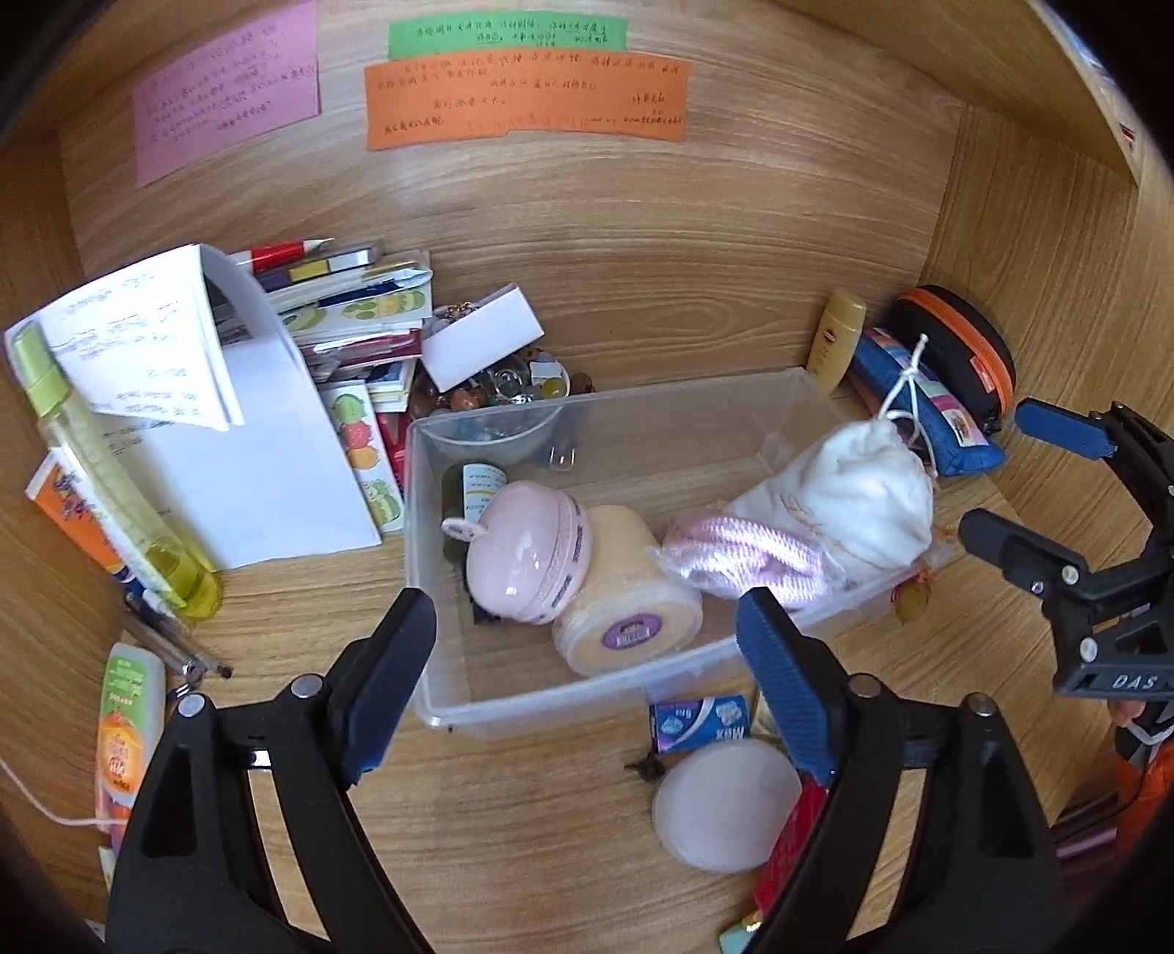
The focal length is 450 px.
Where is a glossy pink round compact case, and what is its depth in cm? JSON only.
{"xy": [525, 551], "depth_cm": 17.3}
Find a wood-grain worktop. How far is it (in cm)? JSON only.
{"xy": [529, 807], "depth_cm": 16.6}
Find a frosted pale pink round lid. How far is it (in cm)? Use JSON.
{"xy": [726, 803], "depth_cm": 14.5}
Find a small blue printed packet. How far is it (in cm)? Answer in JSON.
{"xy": [700, 722], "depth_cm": 19.2}
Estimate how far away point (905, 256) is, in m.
0.35
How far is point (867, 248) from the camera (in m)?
0.34
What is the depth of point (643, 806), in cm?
16.7
